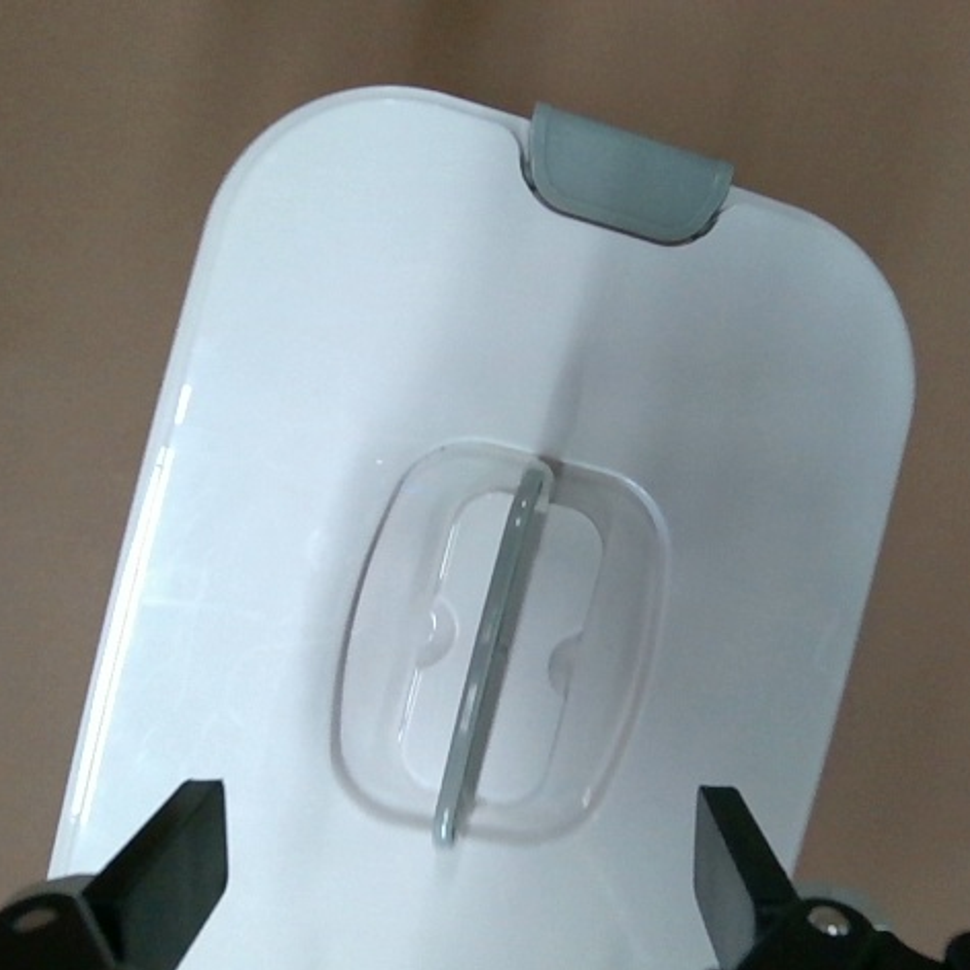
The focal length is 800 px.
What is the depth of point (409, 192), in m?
0.244
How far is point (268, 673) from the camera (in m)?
0.247
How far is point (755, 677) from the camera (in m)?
0.270
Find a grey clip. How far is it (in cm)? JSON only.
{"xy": [597, 173], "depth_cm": 24.9}
